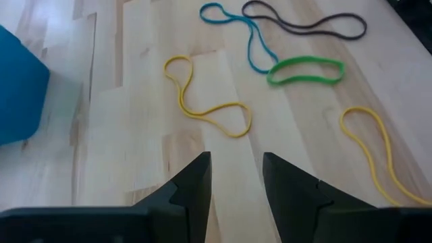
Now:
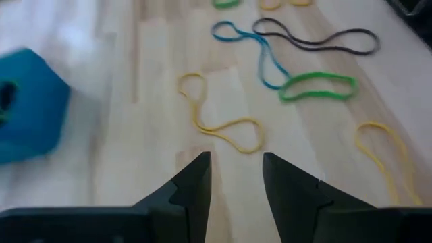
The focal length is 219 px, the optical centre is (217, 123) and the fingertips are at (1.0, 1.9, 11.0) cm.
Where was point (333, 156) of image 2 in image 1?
[320, 141]
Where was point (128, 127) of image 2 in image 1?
[112, 112]
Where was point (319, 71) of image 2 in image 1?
[308, 56]
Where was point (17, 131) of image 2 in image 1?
out of view
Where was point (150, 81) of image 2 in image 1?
[135, 64]
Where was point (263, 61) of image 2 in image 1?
[252, 44]
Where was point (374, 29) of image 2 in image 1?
[363, 13]
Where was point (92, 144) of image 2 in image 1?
[75, 130]
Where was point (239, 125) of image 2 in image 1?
[227, 109]
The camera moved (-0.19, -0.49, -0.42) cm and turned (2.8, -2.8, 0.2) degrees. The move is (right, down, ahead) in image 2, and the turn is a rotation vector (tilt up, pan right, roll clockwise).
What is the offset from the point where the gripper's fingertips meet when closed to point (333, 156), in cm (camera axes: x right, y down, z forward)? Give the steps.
Same point in image 1: (320, 141)
Lens distortion: small
Corrected for the turn = (320, 141) rotated by (-2.8, 2.8, -0.2) degrees = (334, 152)
Shift in y = 152 - 156 = -4 px, too small to triangulate
Estimated depth: about 19.3 cm
Right of the camera = (x - centre x) * depth / focal length = (333 - 217) * 19.3 / 219 = 10.2 cm
Down from the camera = (y - centre y) * depth / focal length = (156 - 123) * 19.3 / 219 = 2.9 cm
From the fingertips = (right, down, depth) - fingertips = (10.2, 2.9, 19.3) - (1.0, 1.9, 11.0) = (9.2, 1.0, 8.3) cm
Would the fingertips close on that exact spot? no
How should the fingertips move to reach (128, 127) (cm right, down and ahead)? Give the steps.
Same point in image 1: (112, 112)
Lens distortion: small
Corrected for the turn = (112, 112) rotated by (-2.8, 2.8, -0.2) degrees = (125, 123)
Shift in y = 123 - 127 = -4 px, too small to triangulate
Estimated depth: about 26.1 cm
Right of the camera = (x - centre x) * depth / focal length = (128 - 217) * 26.1 / 219 = -10.6 cm
Down from the camera = (y - centre y) * depth / focal length = (127 - 123) * 26.1 / 219 = 0.5 cm
From the fingertips = (right, down, depth) - fingertips = (-10.6, 0.5, 26.1) - (1.0, 1.9, 11.0) = (-11.6, -1.4, 15.1) cm
Would the fingertips close on that exact spot? no
